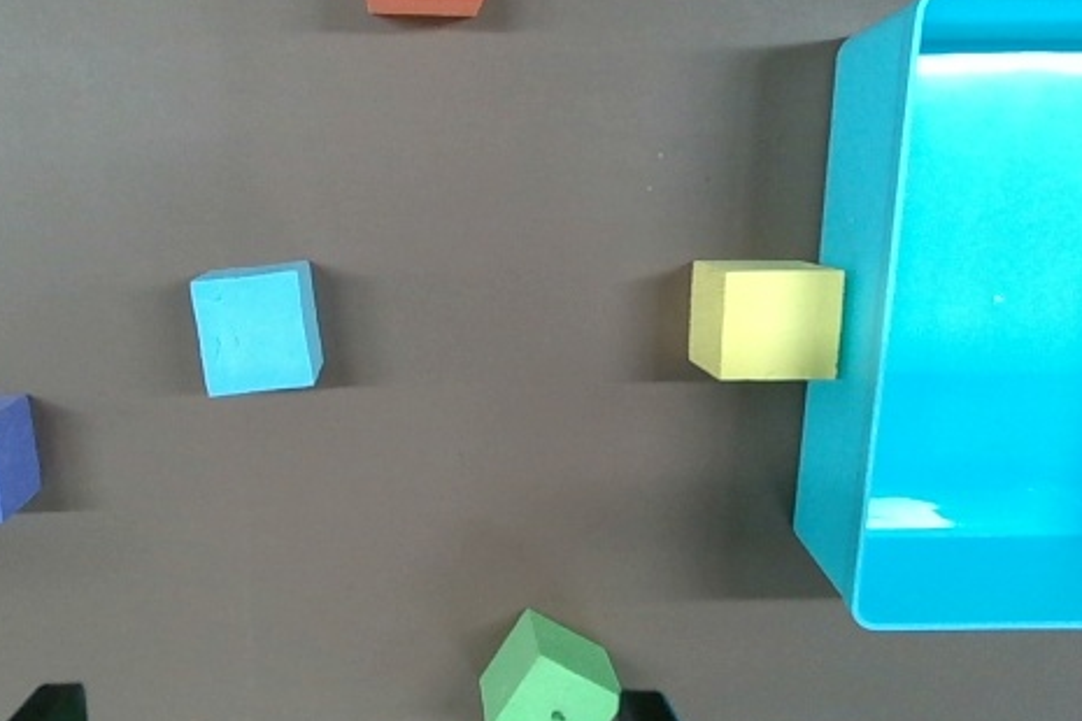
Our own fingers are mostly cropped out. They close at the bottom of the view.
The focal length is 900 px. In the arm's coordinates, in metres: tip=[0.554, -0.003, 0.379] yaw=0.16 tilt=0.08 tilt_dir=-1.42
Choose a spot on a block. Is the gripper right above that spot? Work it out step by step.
Block: at (550, 691)
Where the gripper would land: (396, 358)
Offset right in the image ≈ 0.089 m
Offset up in the image ≈ -0.189 m
Image right, in the arm's axes = (cos(yaw), sin(yaw)) = (cos(0.16), sin(0.16)) = (0.987, 0.159)
Image up, in the arm's axes = (-sin(yaw), cos(yaw)) = (-0.159, 0.987)
Move = offset right · image right + offset up · image up = 0.089 · (0.987, 0.159) + (-0.189) · (-0.159, 0.987) = (0.118, -0.172) m
Target = tip + move = (0.554, -0.003) + (0.118, -0.172) = (0.672, -0.175) m
Length of the move = √(0.118² + (-0.172)²) = 0.209 m
Lined up (within 0.02 m)? 0.209 ≥ 0.02, so no
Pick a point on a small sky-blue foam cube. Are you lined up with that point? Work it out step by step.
Small sky-blue foam cube: at (257, 310)
Where the gripper would land: (396, 358)
Offset right in the image ≈ -0.071 m
Offset up in the image ≈ 0.036 m
Image right, in the arm's axes = (cos(yaw), sin(yaw)) = (cos(0.16), sin(0.16)) = (0.987, 0.159)
Image up, in the arm's axes = (-sin(yaw), cos(yaw)) = (-0.159, 0.987)
Move = offset right · image right + offset up · image up = -0.071 · (0.987, 0.159) + 0.036 · (-0.159, 0.987) = (-0.076, 0.024) m
Target = tip + move = (0.554, -0.003) + (-0.076, 0.024) = (0.478, 0.021) m
Length of the move = √((-0.076)² + 0.024²) = 0.080 m
Lined up (within 0.02 m)? 0.080 ≥ 0.02, so no
